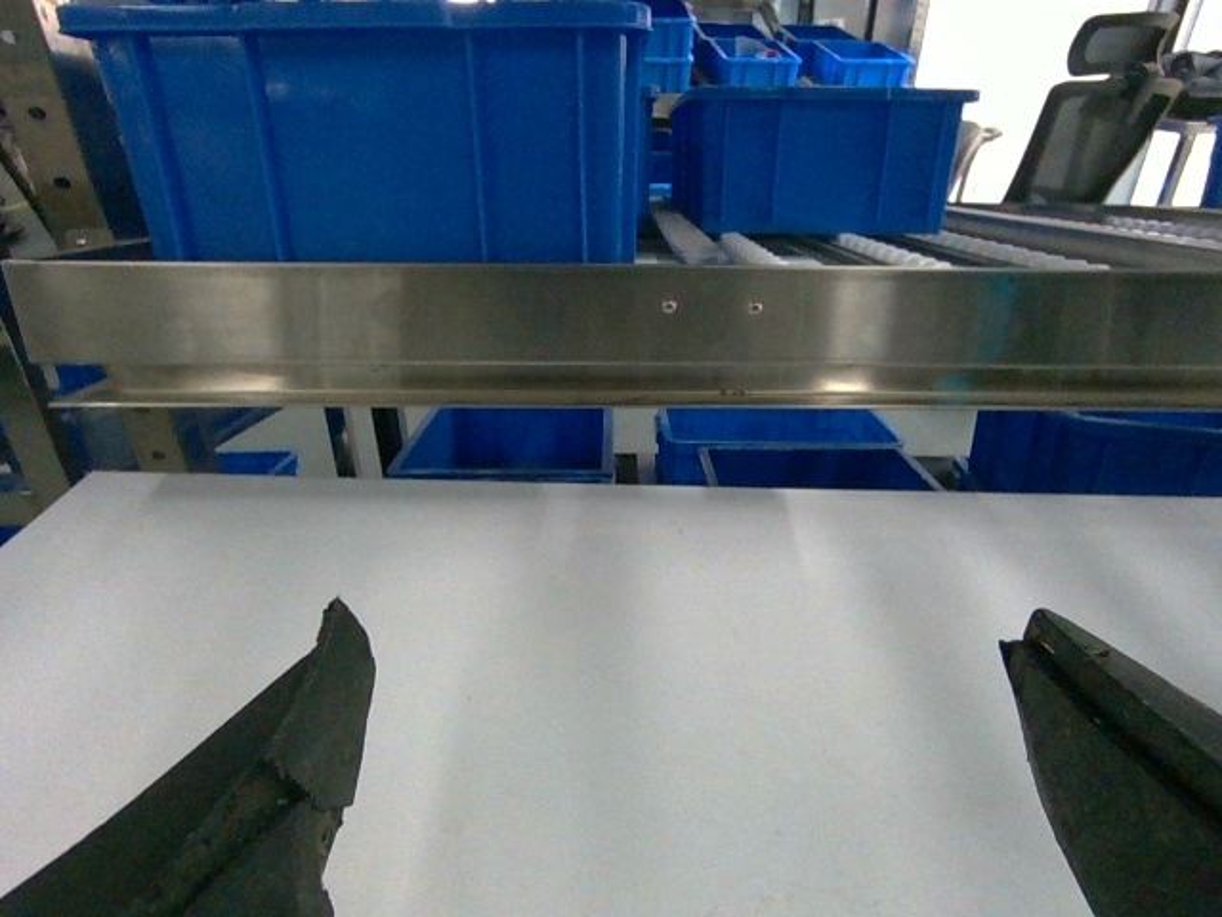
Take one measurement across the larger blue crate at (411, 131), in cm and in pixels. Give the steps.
Real size: about 32.9 cm
Endpoints: (121, 131), (636, 131)
Apparent size = 636 - 121 = 515 px
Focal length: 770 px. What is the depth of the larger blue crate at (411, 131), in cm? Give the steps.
Distance from the camera = focal length * real size / apparent size = 770 * 32.9 / 515 = 49.2 cm
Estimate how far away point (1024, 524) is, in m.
0.588
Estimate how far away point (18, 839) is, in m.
0.355
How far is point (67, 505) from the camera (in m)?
0.586
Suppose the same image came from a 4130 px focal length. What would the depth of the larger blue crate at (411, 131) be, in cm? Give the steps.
Distance from the camera = focal length * real size / apparent size = 4130 * 32.9 / 515 = 263.8 cm
